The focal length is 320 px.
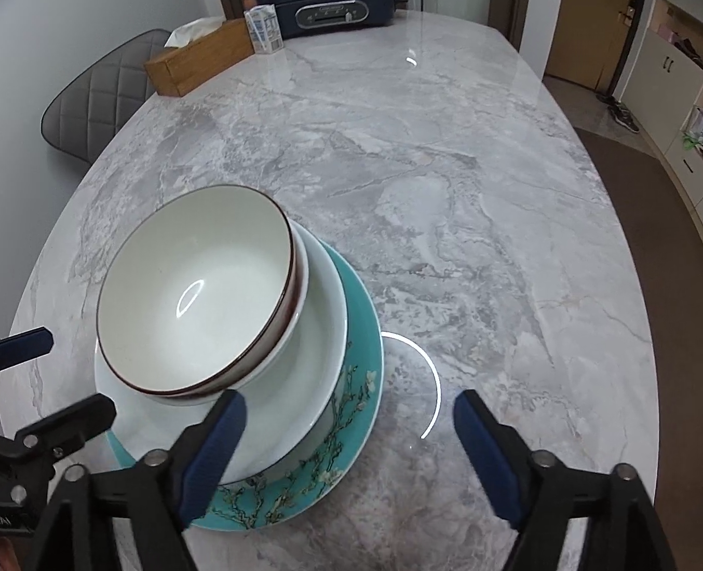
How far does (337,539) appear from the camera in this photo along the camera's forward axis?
0.514 feet

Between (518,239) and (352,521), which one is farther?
(518,239)

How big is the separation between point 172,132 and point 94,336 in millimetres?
332

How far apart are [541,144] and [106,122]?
3.322 ft

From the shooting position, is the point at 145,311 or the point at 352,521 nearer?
the point at 145,311

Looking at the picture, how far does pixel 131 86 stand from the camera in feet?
2.041

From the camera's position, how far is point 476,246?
0.252m

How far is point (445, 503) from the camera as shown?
163mm

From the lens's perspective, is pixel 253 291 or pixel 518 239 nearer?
pixel 253 291

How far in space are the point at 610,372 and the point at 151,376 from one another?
310mm

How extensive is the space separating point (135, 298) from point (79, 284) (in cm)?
25.1

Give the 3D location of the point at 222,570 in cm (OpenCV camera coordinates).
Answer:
(-9.3, 20.1, 14.4)

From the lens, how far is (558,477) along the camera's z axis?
0.189ft

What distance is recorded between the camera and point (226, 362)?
118 millimetres

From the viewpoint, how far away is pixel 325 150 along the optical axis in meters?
0.325

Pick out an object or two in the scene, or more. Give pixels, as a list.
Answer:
- dark blue appliance (332,1)

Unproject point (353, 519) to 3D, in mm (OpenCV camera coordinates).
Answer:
(2, 148, 163)

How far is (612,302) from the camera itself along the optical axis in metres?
0.217
